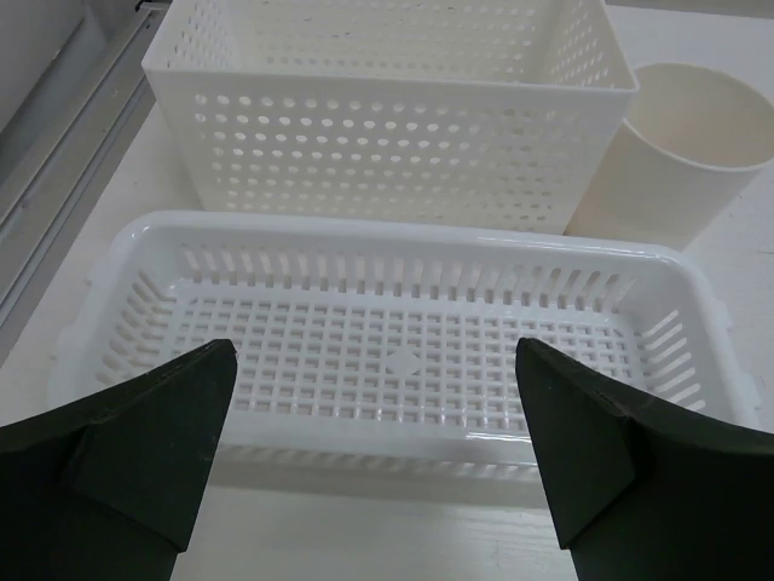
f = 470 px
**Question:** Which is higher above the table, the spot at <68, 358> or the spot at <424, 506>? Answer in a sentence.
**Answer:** The one that's higher is the spot at <68, 358>.

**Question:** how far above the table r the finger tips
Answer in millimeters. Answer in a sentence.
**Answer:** The tool tip's height over the table is 72mm.

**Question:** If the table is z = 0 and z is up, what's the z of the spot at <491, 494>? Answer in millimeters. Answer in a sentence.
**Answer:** The spot at <491, 494> is 0mm above the table.

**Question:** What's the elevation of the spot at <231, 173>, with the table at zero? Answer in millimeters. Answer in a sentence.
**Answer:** Measured up from the table, the spot at <231, 173> is at 33mm.

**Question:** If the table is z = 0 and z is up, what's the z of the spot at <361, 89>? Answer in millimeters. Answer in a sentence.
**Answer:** The spot at <361, 89> is 86mm above the table.

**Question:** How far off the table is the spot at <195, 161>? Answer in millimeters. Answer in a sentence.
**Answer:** The spot at <195, 161> is 40mm above the table.

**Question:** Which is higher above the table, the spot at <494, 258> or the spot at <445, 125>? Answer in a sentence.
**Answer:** Of the spot at <494, 258> and the spot at <445, 125>, the spot at <445, 125> is higher.

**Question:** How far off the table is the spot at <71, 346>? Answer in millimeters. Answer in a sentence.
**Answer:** Measured up from the table, the spot at <71, 346> is at 39mm.

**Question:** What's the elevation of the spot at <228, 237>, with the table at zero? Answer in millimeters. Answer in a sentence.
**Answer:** Measured up from the table, the spot at <228, 237> is at 21mm.

